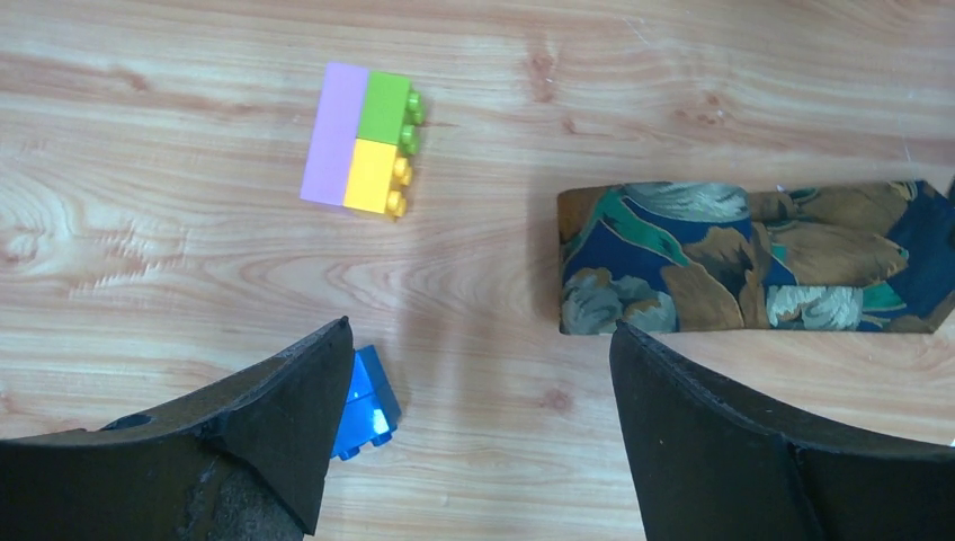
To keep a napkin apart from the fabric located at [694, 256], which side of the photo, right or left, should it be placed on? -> Left
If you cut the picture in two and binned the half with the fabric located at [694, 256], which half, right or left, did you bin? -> Right
